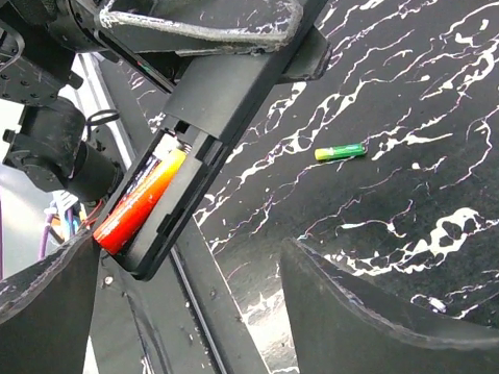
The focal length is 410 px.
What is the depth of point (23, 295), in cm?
9.3
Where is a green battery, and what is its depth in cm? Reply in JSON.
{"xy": [352, 150], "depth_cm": 36.9}
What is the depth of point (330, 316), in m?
0.092
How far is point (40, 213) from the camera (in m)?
0.579
